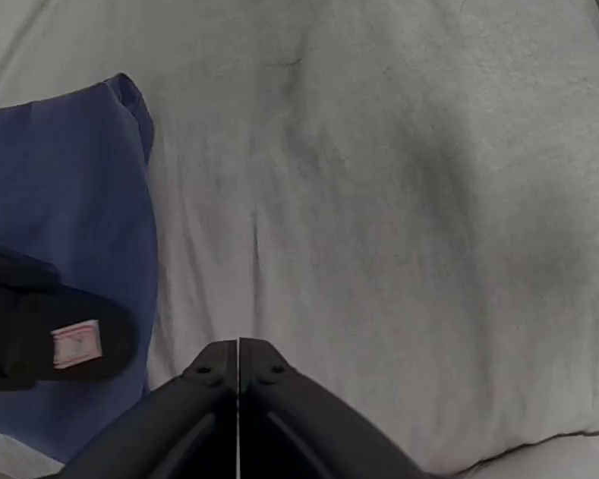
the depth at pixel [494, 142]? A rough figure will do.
Around 20 centimeters.
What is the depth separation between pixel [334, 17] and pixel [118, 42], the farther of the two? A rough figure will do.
Around 4 centimeters.
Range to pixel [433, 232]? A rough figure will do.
Around 19 centimeters.
